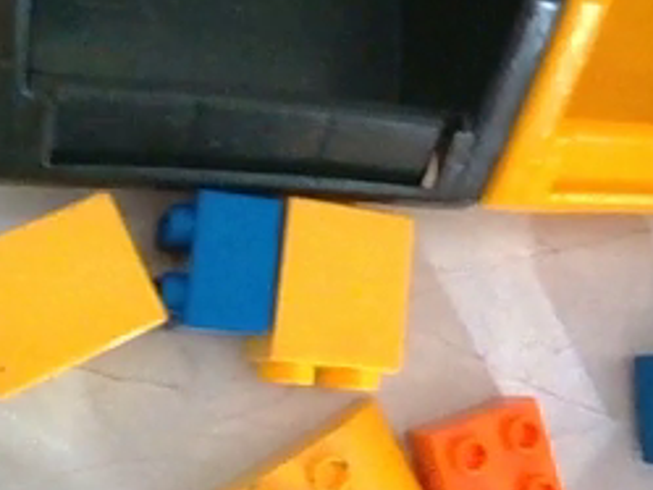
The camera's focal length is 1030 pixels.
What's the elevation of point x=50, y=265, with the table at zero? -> It's 1.3 in up.
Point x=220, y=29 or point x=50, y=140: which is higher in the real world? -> It's point x=50, y=140.
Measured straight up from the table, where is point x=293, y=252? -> Its height is 1.2 in.
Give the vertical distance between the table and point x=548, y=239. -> It's 0.0 in up.
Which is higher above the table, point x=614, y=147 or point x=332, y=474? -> Point x=614, y=147 is higher.
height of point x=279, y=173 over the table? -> It's 1.3 in up.
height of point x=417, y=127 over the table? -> Its height is 1.8 in.
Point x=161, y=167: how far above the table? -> Its height is 1.3 in.
